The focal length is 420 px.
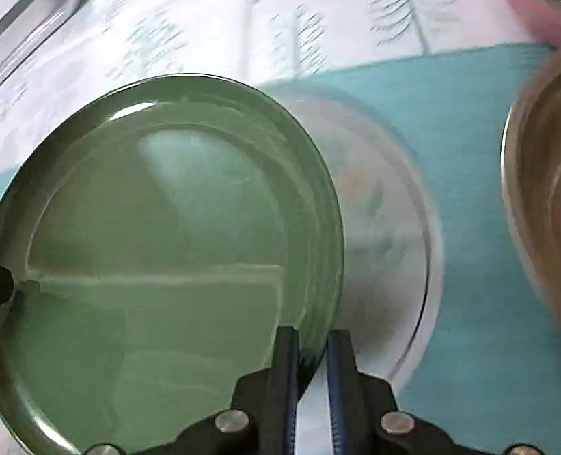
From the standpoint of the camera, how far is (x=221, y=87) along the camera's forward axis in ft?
0.551

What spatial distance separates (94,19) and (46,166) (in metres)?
0.286

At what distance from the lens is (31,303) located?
0.171 metres

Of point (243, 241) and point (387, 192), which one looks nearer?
point (243, 241)

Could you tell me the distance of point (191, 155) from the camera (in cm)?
17.3

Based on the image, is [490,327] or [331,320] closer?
[331,320]

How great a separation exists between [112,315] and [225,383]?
5.7 centimetres

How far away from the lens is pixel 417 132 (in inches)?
8.25

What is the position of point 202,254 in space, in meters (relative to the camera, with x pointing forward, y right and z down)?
(0.155, -0.029, 0.010)

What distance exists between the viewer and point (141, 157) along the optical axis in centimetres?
18.1

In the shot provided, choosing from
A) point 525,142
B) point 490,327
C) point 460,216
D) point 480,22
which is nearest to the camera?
point 525,142

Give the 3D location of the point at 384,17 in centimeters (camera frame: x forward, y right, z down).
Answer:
(24.3, 6.6, -13.9)

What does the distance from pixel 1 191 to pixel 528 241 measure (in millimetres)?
421

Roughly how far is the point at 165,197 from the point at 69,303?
6.5cm

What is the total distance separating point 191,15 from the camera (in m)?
0.314

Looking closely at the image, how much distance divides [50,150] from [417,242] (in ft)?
0.619

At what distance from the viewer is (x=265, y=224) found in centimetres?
15.1

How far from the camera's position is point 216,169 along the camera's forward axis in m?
0.167

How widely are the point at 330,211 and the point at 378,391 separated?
6.3 centimetres

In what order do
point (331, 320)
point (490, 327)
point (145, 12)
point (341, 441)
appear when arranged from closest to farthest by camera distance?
point (341, 441) → point (331, 320) → point (490, 327) → point (145, 12)

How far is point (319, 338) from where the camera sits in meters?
0.122

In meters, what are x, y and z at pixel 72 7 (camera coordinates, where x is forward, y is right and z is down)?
(0.399, -0.251, -0.259)
